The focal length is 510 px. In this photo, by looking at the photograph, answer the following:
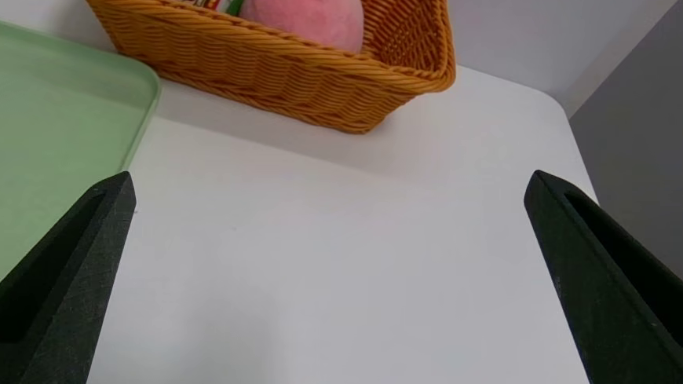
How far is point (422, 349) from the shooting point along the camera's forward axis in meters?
0.327

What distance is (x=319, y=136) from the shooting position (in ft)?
1.399

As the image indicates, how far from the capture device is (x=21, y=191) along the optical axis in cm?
29.9

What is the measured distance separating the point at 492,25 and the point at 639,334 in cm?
51.8

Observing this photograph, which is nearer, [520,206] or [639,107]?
[520,206]

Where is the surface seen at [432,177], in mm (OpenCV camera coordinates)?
(75, -12, 440)

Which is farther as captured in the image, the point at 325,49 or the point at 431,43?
the point at 431,43

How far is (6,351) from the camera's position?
65mm

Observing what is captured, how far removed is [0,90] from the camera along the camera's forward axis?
1.121 feet

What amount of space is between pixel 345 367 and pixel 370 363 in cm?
1.6

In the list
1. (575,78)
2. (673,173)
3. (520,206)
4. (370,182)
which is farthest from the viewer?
(673,173)

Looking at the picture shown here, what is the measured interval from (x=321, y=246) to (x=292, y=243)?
0.068 ft

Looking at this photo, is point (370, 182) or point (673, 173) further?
point (673, 173)

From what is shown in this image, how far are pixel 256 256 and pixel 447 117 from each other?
26.0 cm

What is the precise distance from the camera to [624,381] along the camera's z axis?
0.085 meters

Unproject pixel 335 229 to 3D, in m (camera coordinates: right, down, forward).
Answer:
(-0.005, 0.027, 0.367)

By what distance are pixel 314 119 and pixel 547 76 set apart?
0.997ft

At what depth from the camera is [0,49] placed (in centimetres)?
36.7

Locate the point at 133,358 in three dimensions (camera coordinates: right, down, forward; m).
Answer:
(-0.112, 0.090, 0.260)

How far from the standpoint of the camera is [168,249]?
0.310 m

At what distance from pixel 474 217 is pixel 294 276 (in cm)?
17.1

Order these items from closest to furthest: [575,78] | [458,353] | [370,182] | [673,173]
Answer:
[458,353], [370,182], [575,78], [673,173]

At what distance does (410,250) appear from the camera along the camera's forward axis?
0.377 metres
